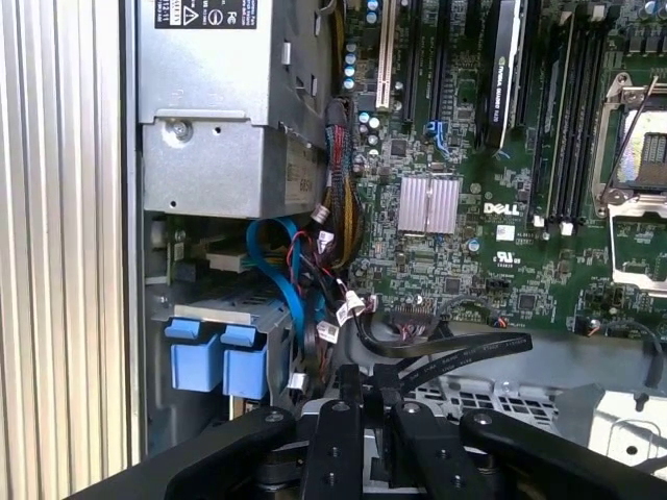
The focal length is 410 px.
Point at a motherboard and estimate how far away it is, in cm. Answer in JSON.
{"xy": [470, 239], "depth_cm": 32.0}
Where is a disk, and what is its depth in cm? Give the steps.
Location: (196, 366)
Opposite edges: (172, 365), (222, 363)
Size in the image = sqrt((222 - 172)^2 + (365 - 363)^2) = 50 px
Actual size ≈ 2.7 cm
Depth = focal length * actual size / size in the image = 410 * 2.7 / 50 = 22.1 cm
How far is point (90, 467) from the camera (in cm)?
43.7
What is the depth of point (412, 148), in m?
0.317
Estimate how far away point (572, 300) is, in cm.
31.5
